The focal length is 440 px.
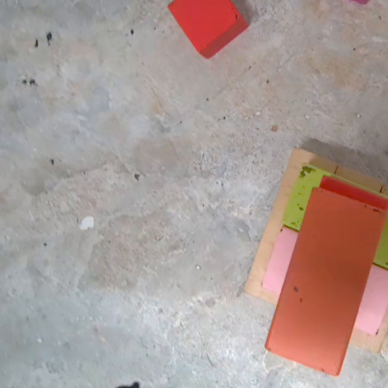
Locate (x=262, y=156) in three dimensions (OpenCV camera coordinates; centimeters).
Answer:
(3.8, -1.9, 24.4)

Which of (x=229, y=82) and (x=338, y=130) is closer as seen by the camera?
(x=338, y=130)

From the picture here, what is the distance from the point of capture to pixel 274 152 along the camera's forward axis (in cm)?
24.2

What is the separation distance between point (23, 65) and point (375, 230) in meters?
0.23

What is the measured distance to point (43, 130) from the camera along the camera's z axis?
0.961ft

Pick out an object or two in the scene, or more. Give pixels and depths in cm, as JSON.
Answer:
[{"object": "wood block tower", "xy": [328, 275], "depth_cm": 15.8}]

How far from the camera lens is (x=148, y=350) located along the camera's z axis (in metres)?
0.27

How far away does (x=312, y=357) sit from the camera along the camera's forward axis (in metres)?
0.16

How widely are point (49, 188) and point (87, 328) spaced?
0.254ft

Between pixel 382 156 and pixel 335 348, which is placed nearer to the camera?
pixel 335 348

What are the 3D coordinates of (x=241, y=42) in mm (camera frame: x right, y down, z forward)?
(27, -79, 248)

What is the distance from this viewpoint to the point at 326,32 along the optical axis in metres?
0.23

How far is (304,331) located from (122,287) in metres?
0.14

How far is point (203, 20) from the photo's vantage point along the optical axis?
240 mm

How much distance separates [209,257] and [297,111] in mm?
89

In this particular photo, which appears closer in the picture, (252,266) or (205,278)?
(252,266)

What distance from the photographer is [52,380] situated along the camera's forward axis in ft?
0.95

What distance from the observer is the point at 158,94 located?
0.27m
